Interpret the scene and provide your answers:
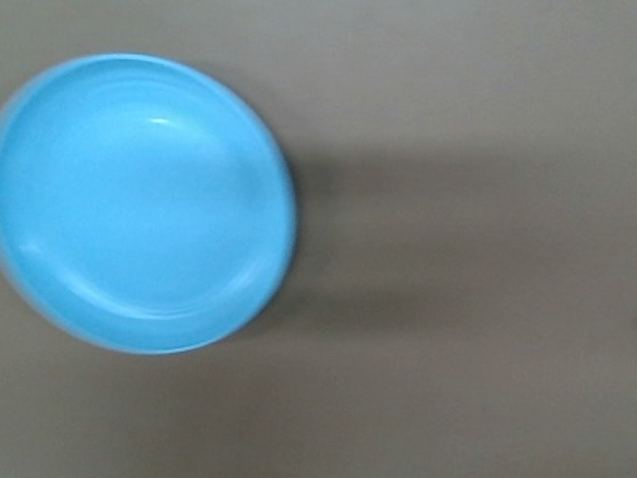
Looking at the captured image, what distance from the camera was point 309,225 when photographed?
41.9 cm

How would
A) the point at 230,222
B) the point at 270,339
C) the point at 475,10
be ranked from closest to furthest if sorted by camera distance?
the point at 475,10 < the point at 230,222 < the point at 270,339

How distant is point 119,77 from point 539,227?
0.293 metres

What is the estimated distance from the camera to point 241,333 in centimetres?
44.4

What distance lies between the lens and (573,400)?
447mm

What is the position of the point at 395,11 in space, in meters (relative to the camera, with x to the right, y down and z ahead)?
(0.048, -0.141, 0.381)

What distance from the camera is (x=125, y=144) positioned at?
0.404 metres

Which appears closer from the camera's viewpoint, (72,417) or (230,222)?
(230,222)

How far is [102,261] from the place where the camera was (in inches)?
16.69

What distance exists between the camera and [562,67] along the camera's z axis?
0.385 metres

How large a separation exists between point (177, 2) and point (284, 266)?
180 mm

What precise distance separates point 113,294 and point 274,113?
16.9 centimetres

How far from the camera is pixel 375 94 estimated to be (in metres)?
0.395

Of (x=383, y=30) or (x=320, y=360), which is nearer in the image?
(x=383, y=30)

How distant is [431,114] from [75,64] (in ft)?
0.728

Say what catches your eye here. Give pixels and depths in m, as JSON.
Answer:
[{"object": "blue plate", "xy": [136, 202], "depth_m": 0.413}]

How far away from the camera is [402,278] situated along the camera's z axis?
0.427 metres

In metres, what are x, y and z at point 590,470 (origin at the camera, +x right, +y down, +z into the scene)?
(0.217, 0.185, 0.463)
